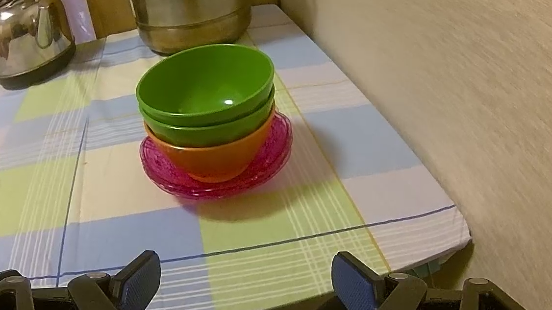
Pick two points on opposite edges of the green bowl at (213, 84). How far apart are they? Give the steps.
Physical size ≈ 14.9 cm
Opposite edges: (136, 97), (273, 74)
Apparent size = √((273 - 136)² + (97 - 74)²) = 139 px
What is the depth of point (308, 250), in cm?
37.3
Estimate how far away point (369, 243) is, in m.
0.37
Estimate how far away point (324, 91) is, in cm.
59.4
